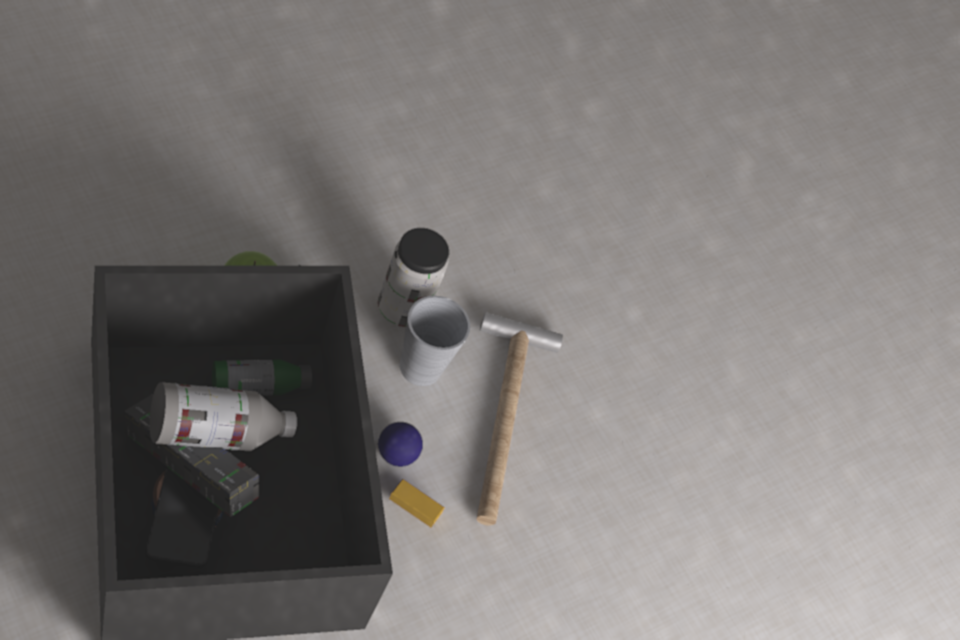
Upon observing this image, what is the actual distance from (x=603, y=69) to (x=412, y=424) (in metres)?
0.74

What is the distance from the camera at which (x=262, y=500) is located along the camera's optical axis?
1.75m

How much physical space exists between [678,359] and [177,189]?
2.390ft

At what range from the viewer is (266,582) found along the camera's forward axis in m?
1.52

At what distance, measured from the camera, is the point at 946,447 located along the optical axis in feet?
6.74

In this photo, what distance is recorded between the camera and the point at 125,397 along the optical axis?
5.841 ft

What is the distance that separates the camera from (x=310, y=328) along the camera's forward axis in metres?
1.85

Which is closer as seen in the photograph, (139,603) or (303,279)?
(139,603)

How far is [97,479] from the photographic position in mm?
1661

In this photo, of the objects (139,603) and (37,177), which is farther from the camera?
(37,177)

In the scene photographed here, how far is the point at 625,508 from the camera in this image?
6.147 feet

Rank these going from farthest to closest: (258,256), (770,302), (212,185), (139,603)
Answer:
(770,302)
(212,185)
(258,256)
(139,603)

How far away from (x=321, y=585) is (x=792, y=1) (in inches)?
56.61

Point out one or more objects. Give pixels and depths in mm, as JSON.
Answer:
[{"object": "hammer", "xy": [508, 402], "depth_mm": 1886}, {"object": "cup", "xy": [435, 330], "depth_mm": 1888}]

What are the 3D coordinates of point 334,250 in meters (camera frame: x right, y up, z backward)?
(-0.199, 0.095, -1.978)

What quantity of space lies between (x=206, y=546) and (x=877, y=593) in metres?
0.88

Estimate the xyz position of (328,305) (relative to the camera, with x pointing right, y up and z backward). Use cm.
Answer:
(-18.9, 1.8, -181.1)

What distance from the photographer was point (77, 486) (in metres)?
1.71
